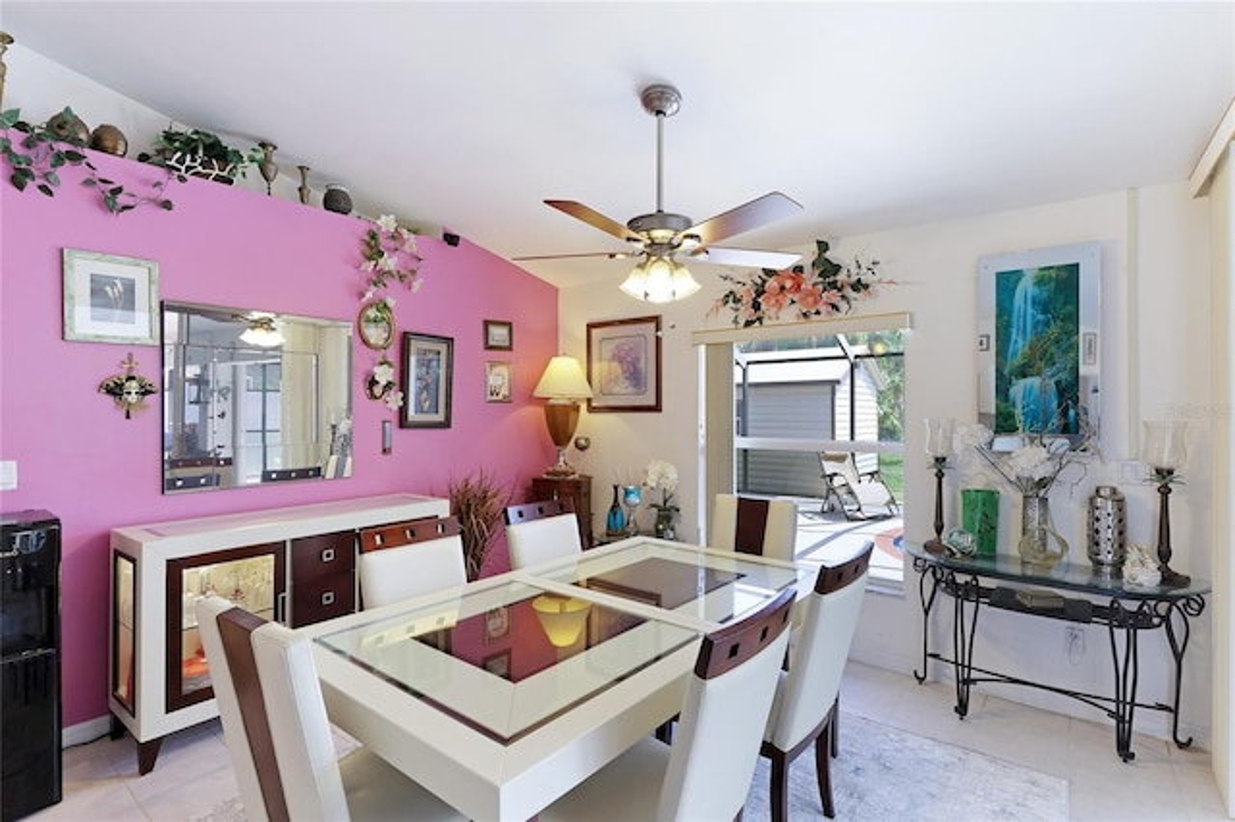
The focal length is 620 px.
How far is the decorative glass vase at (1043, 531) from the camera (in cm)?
280.3
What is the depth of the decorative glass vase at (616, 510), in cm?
414.8
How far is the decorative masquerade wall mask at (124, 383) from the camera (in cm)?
267.8
